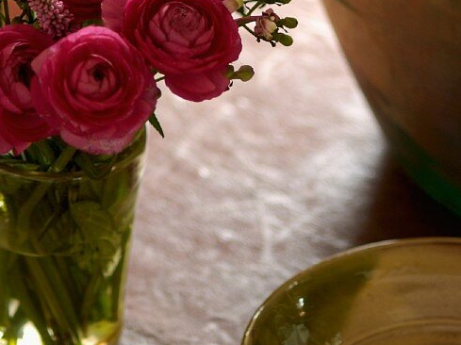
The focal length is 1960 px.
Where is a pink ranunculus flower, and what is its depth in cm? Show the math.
Location: (94, 90)
Endpoints: (62, 38), (128, 142)
Size in the image = √((128 - 62)² + (142 - 38)²) = 123 px
True size ≈ 4.8 cm
Depth = focal length × true size / size in the image = 1960 × 4.8 / 123 = 76.5 cm
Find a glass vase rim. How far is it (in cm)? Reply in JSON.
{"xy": [63, 174], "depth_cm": 84.6}
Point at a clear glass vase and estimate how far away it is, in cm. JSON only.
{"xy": [51, 262], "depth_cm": 87.7}
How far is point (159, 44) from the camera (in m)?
0.773
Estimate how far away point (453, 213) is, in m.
1.017
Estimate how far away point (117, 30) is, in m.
0.786
